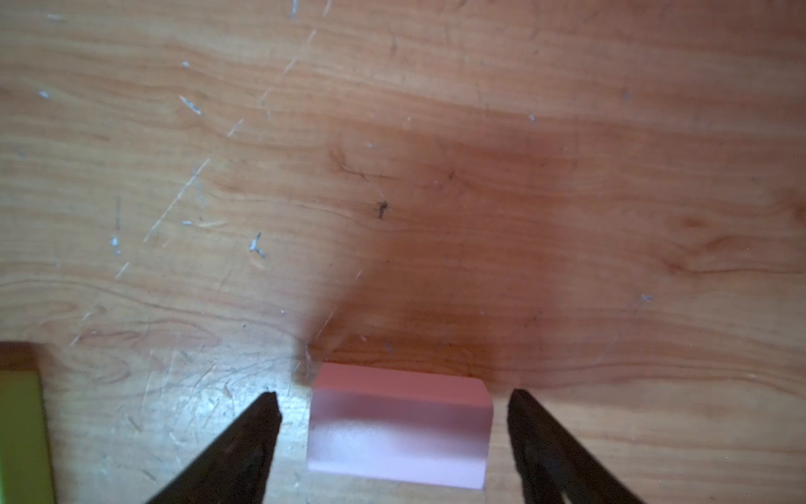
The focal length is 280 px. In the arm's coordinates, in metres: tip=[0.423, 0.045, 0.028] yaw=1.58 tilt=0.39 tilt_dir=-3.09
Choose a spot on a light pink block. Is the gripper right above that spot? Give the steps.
Light pink block: pixel (398, 431)
Spot straight below the gripper: (397, 408)
Error right in the picture ≈ 0.001 m
Error up in the picture ≈ -0.001 m
Picture right, in the arm's axes = (cos(yaw), sin(yaw)) = (cos(1.58), sin(1.58)) = (-0.009, 1.000)
Picture up, in the arm's axes = (-sin(yaw), cos(yaw)) = (-1.000, -0.009)
Move = error right · picture right + error up · picture up = 0.001 · (-0.009, 1.000) + (-0.001) · (-1.000, -0.009) = (0.001, 0.001) m
Target = tip + move = (0.423, 0.045) + (0.001, 0.001) = (0.424, 0.046) m
Length of the move = √(0.001² + 0.001²) = 0.001 m
Lined up (within 0.02 m)? 0.001 < 0.02, so yes
